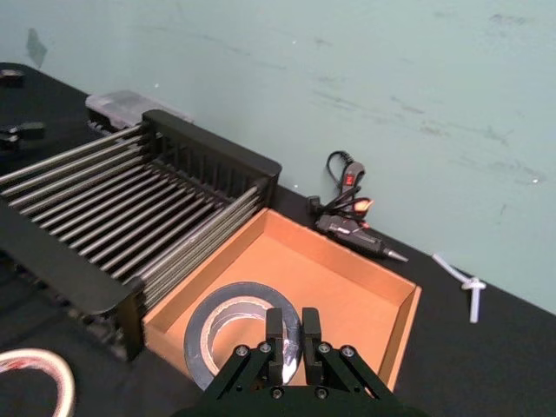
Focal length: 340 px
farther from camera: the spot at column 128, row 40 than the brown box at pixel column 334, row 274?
yes
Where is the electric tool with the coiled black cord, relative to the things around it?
It is on the black table, next to the wall and just behind the open box.
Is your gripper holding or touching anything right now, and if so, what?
My gripper fingers are in front of a roll of grey tape, but I can't tell for sure whether they are touching it.
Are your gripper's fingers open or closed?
Slightly open, with a narrow gap.
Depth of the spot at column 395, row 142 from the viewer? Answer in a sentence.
The camera is separated from the spot at column 395, row 142 by 42.0 cm.
